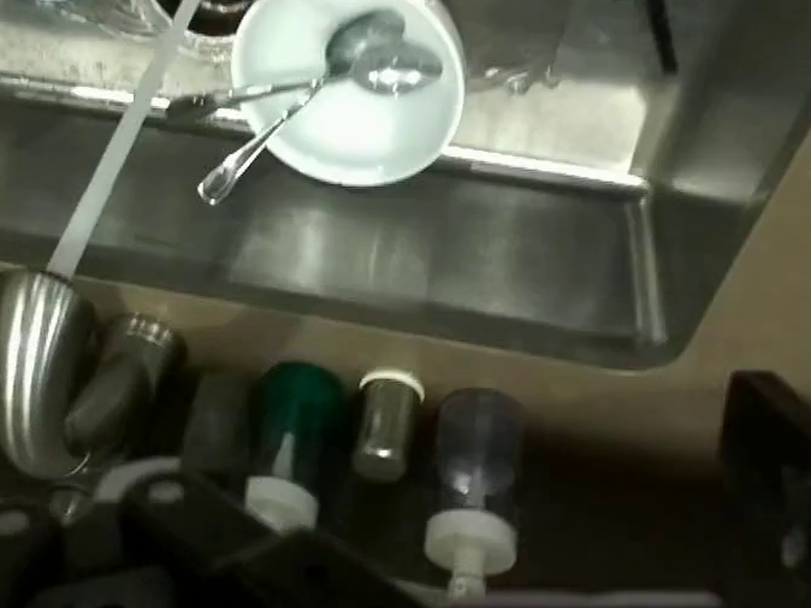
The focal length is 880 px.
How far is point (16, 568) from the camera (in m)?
0.100
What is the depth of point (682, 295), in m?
0.537
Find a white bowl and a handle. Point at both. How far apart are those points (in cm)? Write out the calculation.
White bowl: pixel (363, 137), depth ≈ 61.2 cm
Handle: pixel (214, 189), depth ≈ 63.0 cm
Offset in the image plane ≈ 11.1 cm
Depth offset = 63.0 - 61.2 = 1.8 cm
Straight-line distance = √(offset in the image plane² + depth offset²) = √(11.1² + 1.8²) = 11.2 cm
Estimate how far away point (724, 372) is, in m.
0.532
